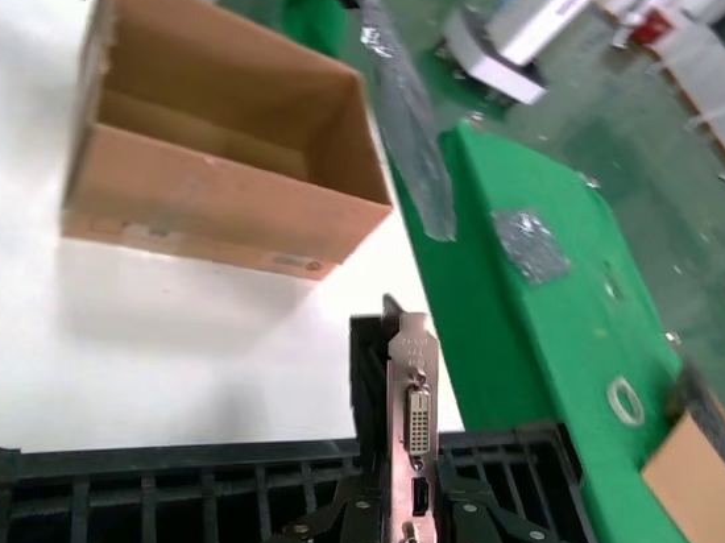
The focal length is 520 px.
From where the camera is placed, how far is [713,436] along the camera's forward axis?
1071 mm

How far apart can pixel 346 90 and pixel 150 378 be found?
451 millimetres

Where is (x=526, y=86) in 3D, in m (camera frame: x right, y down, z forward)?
(1.006, -1.134, 3.131)

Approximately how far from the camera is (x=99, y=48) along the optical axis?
1.619ft

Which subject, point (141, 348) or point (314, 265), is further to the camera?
point (314, 265)

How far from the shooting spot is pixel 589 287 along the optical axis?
118.2cm

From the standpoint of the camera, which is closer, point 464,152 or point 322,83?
point 322,83

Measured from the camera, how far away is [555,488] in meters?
0.534

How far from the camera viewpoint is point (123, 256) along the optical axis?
554 millimetres

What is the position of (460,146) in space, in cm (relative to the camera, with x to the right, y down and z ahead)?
(22.7, -28.7, 118.8)

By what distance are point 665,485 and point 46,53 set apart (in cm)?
118.5

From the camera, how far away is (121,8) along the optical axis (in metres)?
0.575

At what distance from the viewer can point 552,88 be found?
4.207 m

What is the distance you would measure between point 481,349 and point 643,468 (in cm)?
36.6

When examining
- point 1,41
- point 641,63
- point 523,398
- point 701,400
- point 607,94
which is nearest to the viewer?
point 1,41

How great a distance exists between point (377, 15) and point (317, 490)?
1.183 ft

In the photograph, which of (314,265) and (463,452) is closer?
(463,452)

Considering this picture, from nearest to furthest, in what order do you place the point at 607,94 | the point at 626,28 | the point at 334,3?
the point at 334,3 < the point at 626,28 < the point at 607,94

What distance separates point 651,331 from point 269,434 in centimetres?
109.3

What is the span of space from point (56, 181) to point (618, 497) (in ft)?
3.100

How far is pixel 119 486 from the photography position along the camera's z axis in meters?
0.333

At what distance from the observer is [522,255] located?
1058 millimetres

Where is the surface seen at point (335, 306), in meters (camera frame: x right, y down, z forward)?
(-0.035, 0.047, 0.689)
